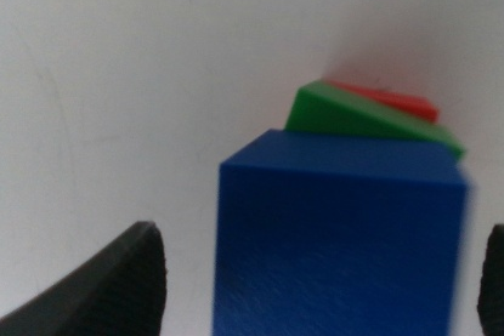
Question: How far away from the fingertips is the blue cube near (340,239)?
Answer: about 0.018 m

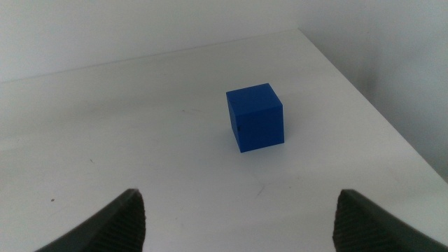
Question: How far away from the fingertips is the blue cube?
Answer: about 0.212 m

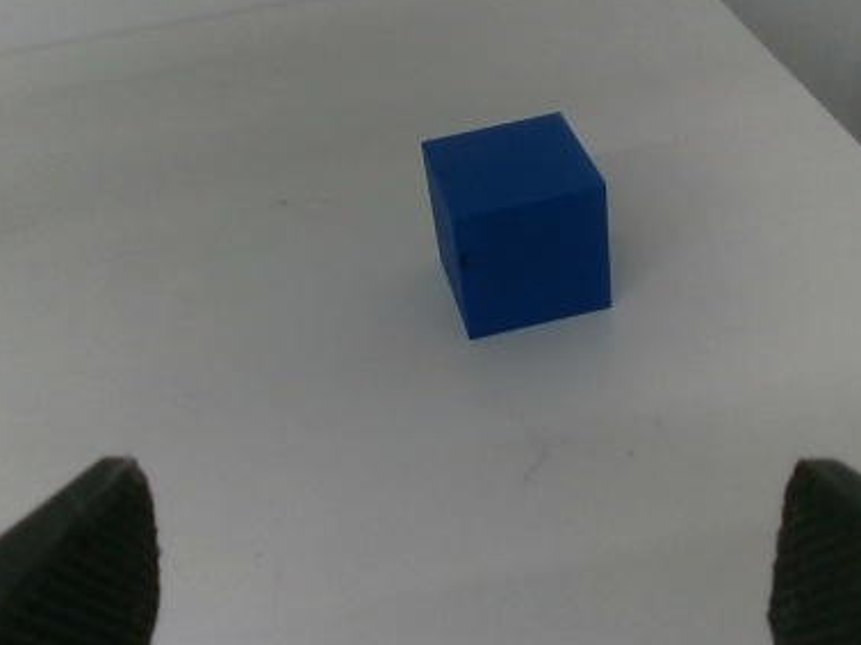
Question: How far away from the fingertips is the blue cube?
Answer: about 0.211 m

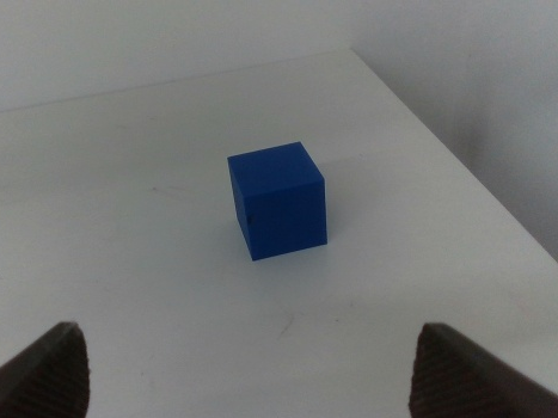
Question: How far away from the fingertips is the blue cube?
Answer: about 0.211 m

